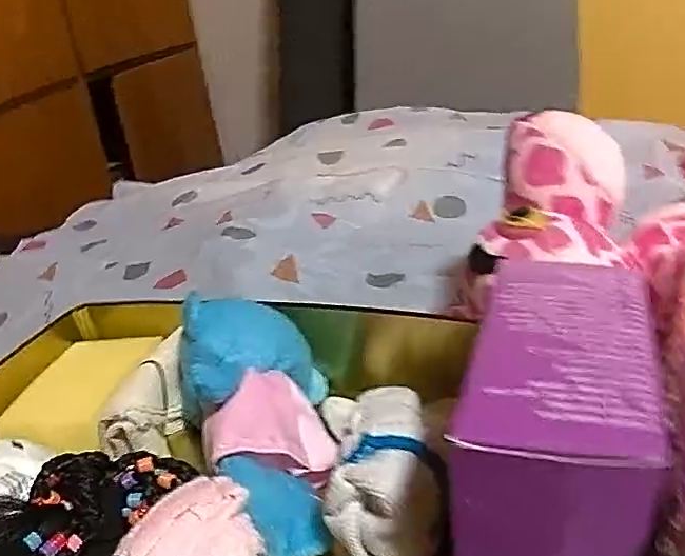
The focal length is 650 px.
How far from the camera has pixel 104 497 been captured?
257 millimetres

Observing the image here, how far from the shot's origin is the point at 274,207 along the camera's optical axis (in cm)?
60.7

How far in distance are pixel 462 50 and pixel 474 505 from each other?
0.961m

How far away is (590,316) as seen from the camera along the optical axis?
21.1 centimetres

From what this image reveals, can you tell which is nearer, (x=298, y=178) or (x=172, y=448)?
(x=172, y=448)

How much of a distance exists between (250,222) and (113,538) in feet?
1.159

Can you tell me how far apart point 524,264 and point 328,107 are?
3.378ft

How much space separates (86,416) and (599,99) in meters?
0.875

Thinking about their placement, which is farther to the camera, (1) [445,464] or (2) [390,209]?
(2) [390,209]

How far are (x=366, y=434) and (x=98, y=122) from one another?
1.190 m

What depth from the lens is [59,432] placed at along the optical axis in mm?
307

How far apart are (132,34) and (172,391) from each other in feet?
3.945

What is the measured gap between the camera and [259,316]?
323mm

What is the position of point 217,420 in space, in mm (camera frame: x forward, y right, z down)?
(274, -55, 62)

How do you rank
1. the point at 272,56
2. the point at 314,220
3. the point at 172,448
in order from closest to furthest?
the point at 172,448, the point at 314,220, the point at 272,56

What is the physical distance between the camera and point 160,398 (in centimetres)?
31.1

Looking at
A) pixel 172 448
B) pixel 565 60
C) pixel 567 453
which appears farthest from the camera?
pixel 565 60

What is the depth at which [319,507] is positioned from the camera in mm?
257

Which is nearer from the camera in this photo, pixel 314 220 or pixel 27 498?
pixel 27 498

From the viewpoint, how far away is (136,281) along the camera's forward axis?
1.790 ft

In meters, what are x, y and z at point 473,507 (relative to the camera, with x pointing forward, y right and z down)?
(0.169, 0.037, 0.062)

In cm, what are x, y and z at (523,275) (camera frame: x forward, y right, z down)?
(24.5, 6.9, -0.4)

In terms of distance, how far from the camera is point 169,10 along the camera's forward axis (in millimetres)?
1399
